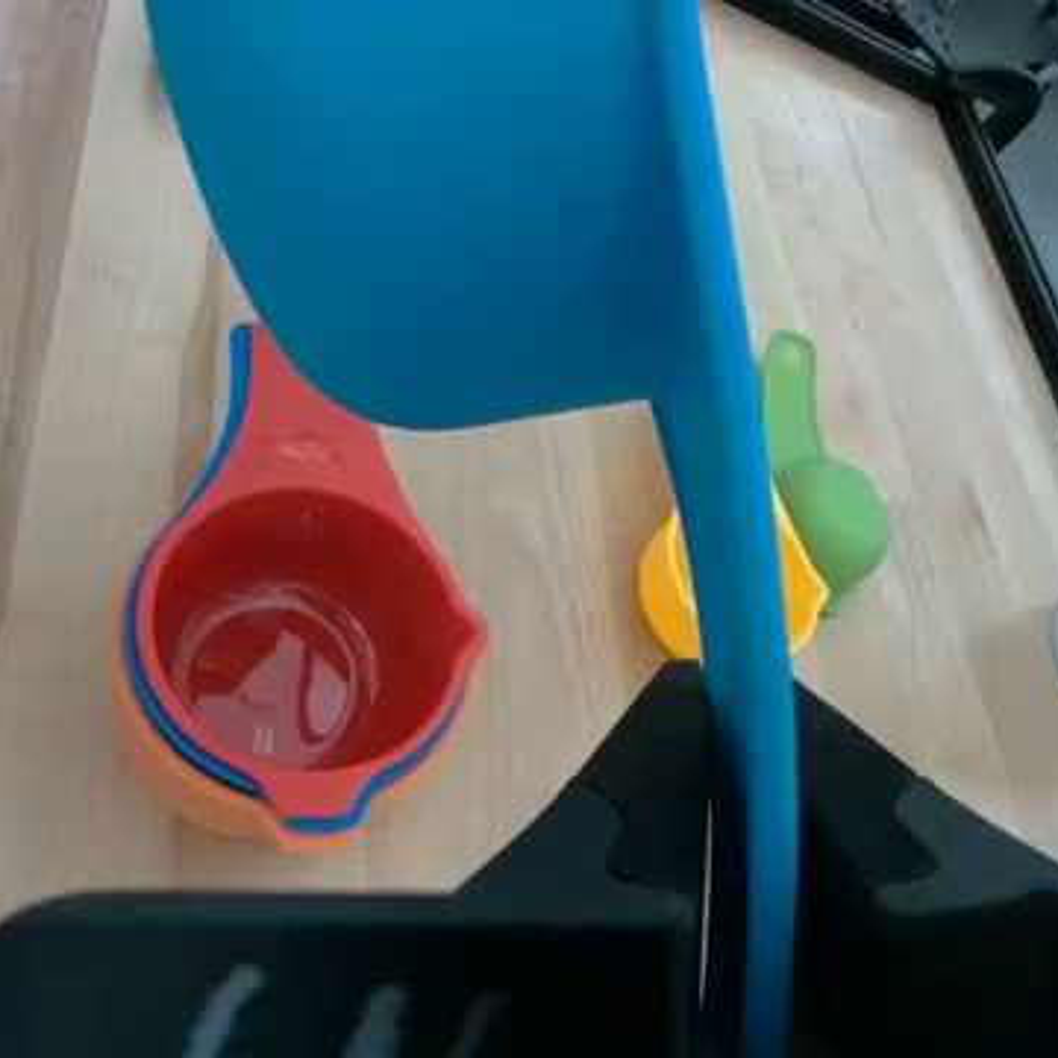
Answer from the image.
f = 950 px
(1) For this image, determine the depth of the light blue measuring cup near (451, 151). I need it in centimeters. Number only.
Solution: 7.8
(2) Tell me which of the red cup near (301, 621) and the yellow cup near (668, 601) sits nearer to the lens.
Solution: red cup
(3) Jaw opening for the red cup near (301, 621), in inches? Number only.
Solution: 3.1
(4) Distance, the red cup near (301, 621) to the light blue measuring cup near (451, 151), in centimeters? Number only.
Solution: 21.1
